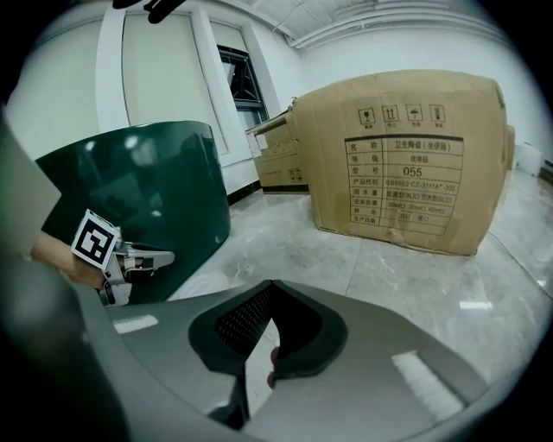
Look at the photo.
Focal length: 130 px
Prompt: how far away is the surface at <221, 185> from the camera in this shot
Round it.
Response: 55 centimeters

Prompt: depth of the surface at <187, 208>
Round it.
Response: 40 centimeters

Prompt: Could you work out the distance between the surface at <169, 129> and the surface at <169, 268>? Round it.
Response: 45 centimeters

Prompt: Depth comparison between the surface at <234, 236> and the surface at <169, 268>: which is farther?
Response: The surface at <234, 236>

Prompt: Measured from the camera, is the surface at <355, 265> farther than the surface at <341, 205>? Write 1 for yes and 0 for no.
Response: 0

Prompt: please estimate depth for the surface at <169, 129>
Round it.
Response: 29 centimeters

